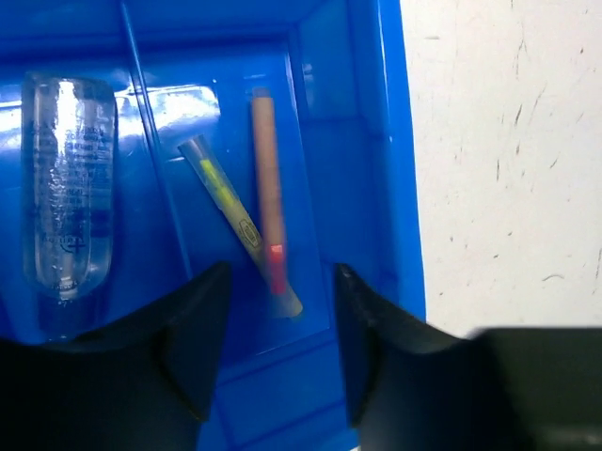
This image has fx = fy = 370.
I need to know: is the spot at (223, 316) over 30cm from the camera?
no
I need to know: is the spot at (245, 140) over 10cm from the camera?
yes
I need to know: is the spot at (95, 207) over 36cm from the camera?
no
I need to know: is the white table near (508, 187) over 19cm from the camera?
yes
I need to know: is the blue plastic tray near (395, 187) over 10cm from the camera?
yes
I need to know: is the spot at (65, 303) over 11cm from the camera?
yes
